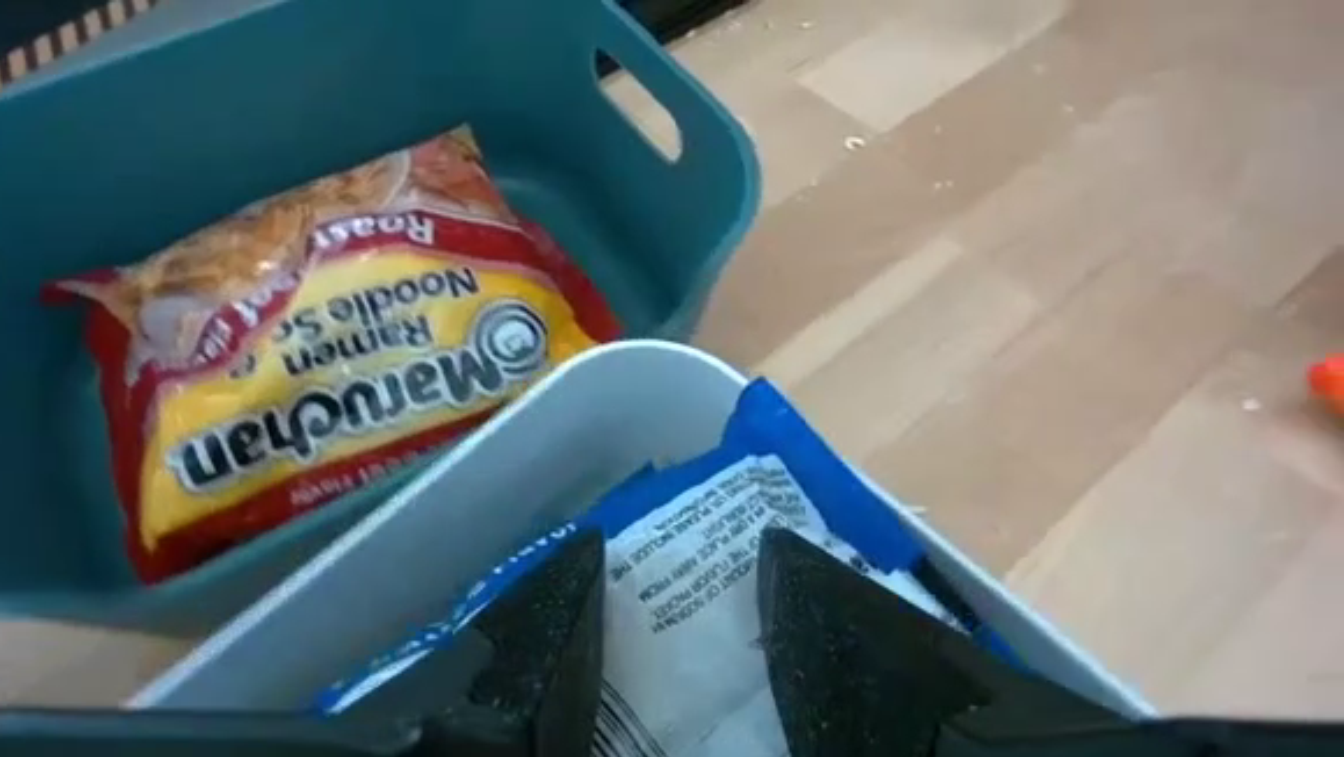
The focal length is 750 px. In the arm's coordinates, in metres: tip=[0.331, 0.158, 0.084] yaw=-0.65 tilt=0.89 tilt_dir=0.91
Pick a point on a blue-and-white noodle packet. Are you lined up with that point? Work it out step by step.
Blue-and-white noodle packet: pixel (718, 558)
Going straight down, the gripper lands at: (677, 557)
Error right in the picture ≈ 0.005 m
Error up in the picture ≈ -0.001 m
Picture right, in the arm's axes = (cos(yaw), sin(yaw)) = (cos(-0.65), sin(-0.65)) = (0.796, -0.605)
Picture up, in the arm's axes = (-sin(yaw), cos(yaw)) = (0.605, 0.796)
Move = error right × picture right + error up × picture up = 0.005 × (0.796, -0.605) + (-0.001) × (0.605, 0.796) = (0.003, -0.004) m
Goal = tip + move = (0.331, 0.158) + (0.003, -0.004) = (0.334, 0.154) m
Length of the move = √(0.003² + (-0.004)²) = 0.005 m
Lined up (within 0.02 m)? 0.005 < 0.02, so yes
